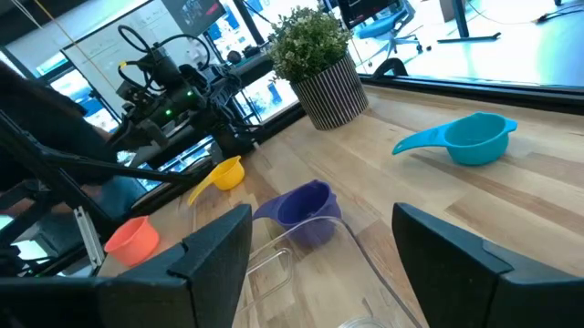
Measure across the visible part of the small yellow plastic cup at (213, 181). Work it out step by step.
Physical size ≈ 11.7 cm
Edge pixels: (192, 192), (243, 167)
Apparent size = sqrt((243 - 192)^2 + (192 - 167)^2) = 57 px
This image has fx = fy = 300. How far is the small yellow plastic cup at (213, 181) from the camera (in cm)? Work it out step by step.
Depth = focal length * physical size / apparent size = 300 * 11.7 / 57 = 61.6 cm
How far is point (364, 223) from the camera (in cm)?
34.7
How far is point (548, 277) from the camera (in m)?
0.057
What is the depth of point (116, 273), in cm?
56.1
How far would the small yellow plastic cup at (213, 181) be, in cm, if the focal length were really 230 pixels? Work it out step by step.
Depth = focal length * physical size / apparent size = 230 * 11.7 / 57 = 47.2 cm
